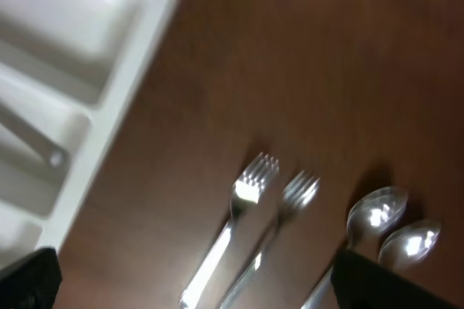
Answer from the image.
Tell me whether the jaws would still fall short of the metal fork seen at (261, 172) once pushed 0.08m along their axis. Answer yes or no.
yes

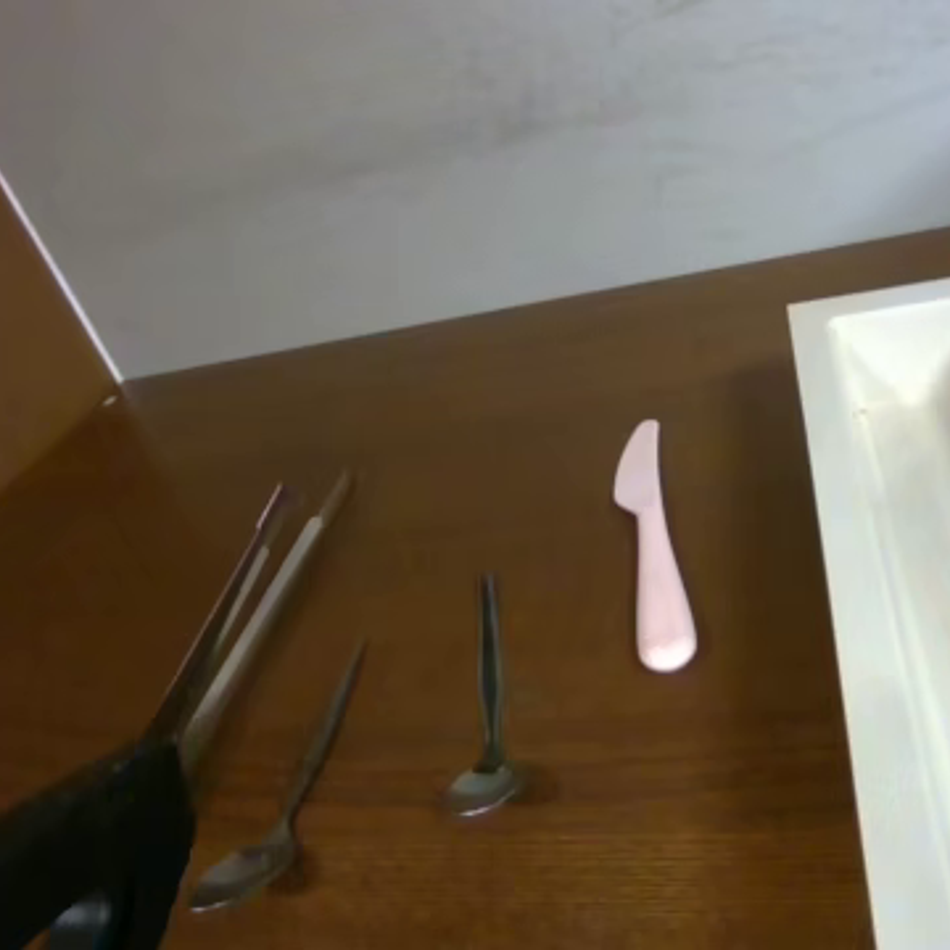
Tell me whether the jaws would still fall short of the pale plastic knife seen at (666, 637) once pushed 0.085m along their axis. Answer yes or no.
yes

